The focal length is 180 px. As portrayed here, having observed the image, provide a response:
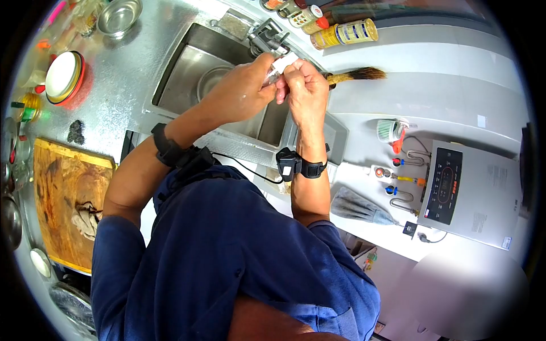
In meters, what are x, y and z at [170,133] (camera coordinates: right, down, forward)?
(-0.127, -0.044, 0.200)

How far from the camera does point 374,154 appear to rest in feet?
2.736

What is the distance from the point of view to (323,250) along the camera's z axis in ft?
0.771

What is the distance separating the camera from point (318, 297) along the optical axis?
16.3cm

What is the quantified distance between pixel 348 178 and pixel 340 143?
209mm

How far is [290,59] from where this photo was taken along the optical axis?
23.0cm

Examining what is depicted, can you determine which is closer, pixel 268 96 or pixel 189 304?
pixel 189 304

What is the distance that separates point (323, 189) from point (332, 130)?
71.3 cm

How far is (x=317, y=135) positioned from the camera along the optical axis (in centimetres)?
28.2

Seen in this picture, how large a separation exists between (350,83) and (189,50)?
2.518ft

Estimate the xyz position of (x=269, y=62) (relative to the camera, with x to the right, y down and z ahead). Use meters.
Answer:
(0.002, -0.154, 0.223)

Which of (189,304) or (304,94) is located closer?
(189,304)

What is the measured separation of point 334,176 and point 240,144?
0.625 m

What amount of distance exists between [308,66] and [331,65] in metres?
0.699

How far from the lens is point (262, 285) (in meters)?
0.163

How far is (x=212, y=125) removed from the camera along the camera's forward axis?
0.212 metres

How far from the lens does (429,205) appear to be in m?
0.445

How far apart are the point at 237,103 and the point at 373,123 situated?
87.0cm

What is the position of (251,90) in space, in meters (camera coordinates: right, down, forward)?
(-0.021, -0.101, 0.215)

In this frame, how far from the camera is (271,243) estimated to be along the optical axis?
0.777ft
